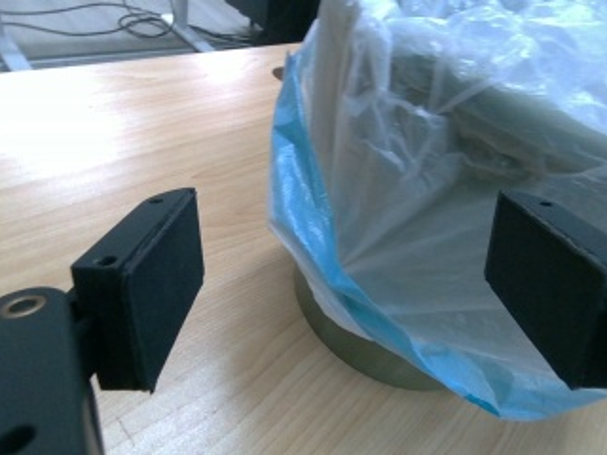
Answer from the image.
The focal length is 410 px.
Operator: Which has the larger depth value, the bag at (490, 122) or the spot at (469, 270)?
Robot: The spot at (469, 270)
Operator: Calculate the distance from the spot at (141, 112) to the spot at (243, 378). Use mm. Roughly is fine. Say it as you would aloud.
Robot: Two hundred eighty-nine millimetres
